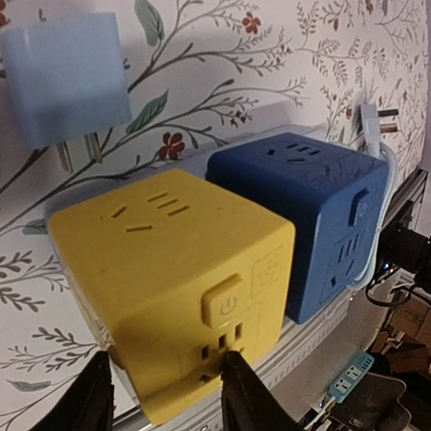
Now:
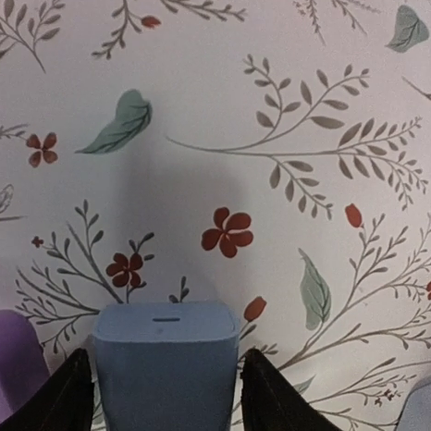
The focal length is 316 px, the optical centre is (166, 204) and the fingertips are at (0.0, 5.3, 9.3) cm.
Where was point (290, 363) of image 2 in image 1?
[144, 77]
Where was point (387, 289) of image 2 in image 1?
[207, 18]
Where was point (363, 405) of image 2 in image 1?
[221, 125]
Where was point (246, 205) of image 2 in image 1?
out of view
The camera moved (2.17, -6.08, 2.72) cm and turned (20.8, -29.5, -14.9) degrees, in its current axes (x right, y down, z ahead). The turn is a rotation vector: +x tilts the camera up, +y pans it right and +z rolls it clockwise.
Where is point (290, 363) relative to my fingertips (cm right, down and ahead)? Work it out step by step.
Same point in image 1: (144, 77)
Lens distortion: too large to triangulate
Depth by eye ≈ 10.5 cm
Right of the camera ≈ 4.8 cm
Down from the camera ≈ 6.2 cm
From the fingertips = (right, down, depth) − fingertips = (4.8, 6.2, 10.5) − (0.0, 5.3, 9.3) = (4.8, 0.9, 1.2) cm
Between the fingers? maybe
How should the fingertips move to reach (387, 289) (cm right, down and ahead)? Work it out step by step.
Same point in image 1: (207, 18)
Lens distortion: too large to triangulate
Depth by eye ≈ 10.3 cm
Right of the camera ≈ 8.9 cm
Down from the camera ≈ 3.5 cm
From the fingertips = (right, down, depth) − fingertips = (8.9, 3.5, 10.3) − (0.0, 5.3, 9.3) = (8.9, -1.8, 1.0) cm
Between the fingers? no
